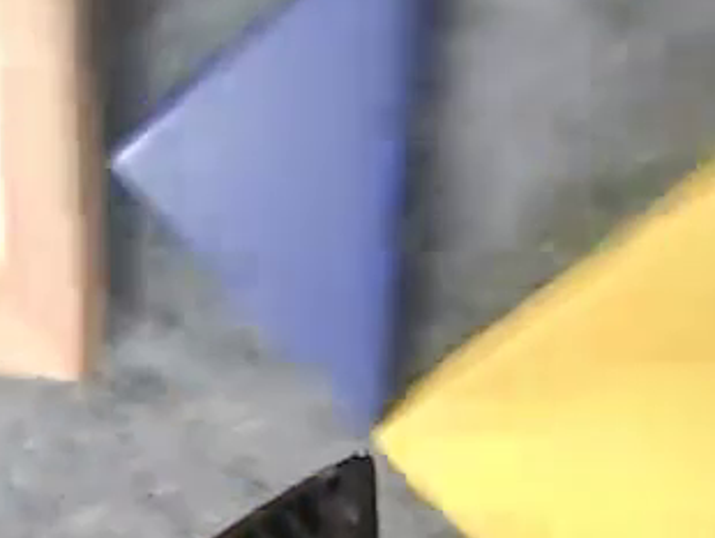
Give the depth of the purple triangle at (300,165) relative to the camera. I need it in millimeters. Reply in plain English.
The purple triangle at (300,165) has a depth from the camera of 127 mm.
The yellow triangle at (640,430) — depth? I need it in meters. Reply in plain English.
The estimated depth of the yellow triangle at (640,430) from the camera is 0.136 m.
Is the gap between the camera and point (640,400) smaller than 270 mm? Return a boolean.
true
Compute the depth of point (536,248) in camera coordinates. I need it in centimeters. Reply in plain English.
Point (536,248) sits 13.4 cm from the camera.
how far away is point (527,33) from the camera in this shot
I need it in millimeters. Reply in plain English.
Relative to the camera, point (527,33) sits at a depth of 122 mm.
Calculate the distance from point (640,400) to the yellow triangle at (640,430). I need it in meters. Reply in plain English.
The segment joining point (640,400) and the yellow triangle at (640,430) has a length of 0.005 m.
